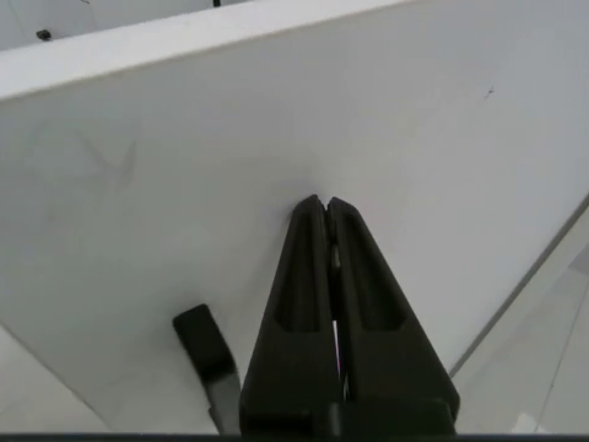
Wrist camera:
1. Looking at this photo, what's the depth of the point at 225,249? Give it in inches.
about 4.6 inches
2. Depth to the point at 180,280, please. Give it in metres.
about 0.115 metres
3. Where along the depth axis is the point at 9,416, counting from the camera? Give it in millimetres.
about 692 millimetres
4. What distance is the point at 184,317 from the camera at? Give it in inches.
about 4.8 inches
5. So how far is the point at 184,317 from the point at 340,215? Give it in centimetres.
about 5.7 centimetres
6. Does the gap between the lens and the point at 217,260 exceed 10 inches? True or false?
false
